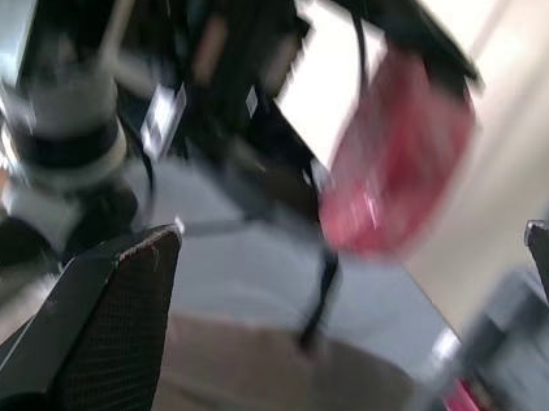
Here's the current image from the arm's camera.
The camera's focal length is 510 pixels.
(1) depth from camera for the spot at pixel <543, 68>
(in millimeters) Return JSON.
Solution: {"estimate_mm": 257}
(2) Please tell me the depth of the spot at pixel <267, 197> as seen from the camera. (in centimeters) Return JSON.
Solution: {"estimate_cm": 17.8}
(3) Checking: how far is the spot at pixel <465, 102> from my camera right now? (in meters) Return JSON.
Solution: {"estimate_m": 0.132}
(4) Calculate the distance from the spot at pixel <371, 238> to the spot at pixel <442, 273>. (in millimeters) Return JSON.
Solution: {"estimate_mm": 173}
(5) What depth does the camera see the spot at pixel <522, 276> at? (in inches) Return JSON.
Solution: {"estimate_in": 8.7}
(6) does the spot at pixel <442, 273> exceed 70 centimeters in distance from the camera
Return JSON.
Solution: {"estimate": false}
